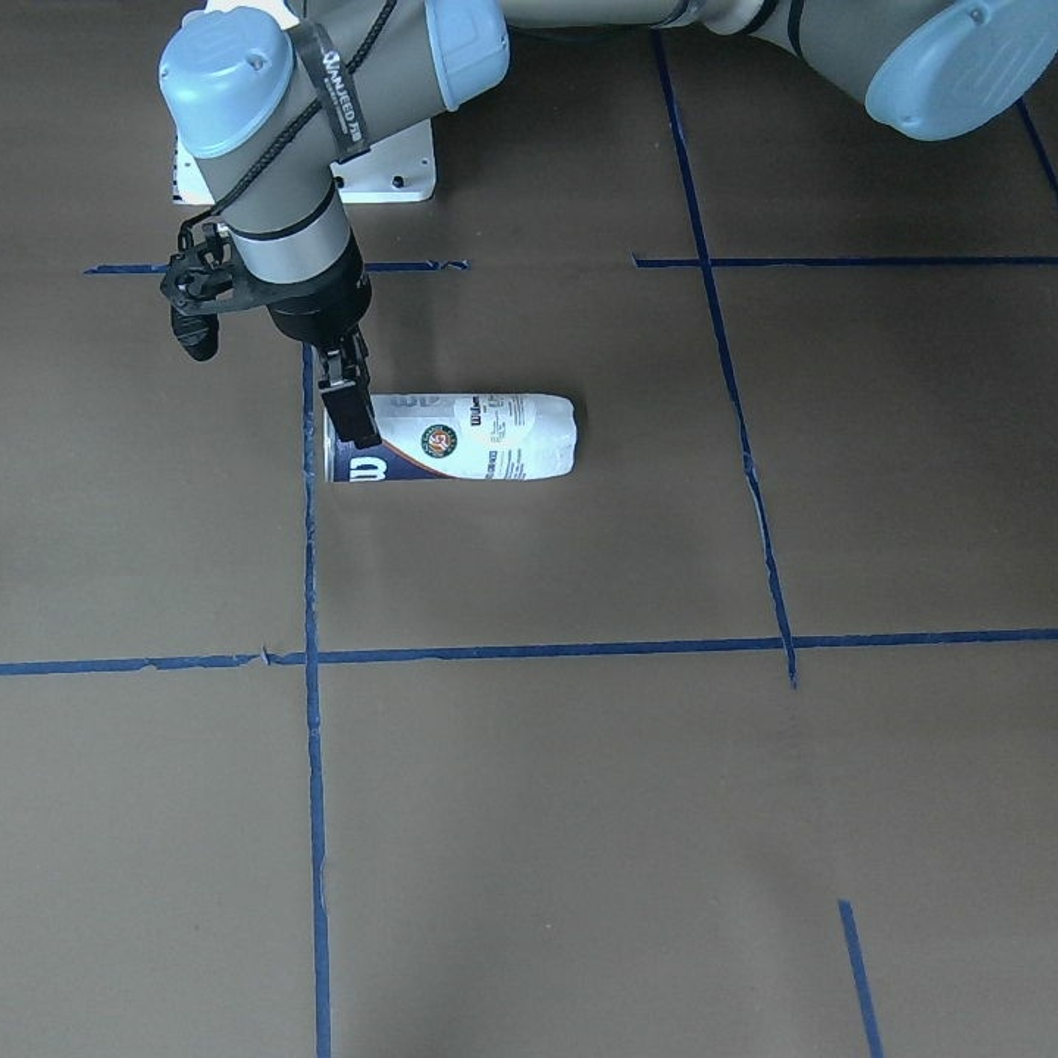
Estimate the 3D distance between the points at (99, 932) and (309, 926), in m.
0.154
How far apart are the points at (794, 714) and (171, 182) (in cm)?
76.9
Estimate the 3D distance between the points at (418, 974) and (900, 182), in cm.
92.7
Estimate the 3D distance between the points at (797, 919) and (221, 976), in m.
0.429
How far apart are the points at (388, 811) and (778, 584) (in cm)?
39.2
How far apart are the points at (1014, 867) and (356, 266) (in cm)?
67.7
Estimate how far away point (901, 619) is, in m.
0.870
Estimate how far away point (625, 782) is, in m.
0.807
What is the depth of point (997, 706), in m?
0.846
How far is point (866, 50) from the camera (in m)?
0.697
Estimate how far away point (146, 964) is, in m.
0.734
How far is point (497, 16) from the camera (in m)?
0.572
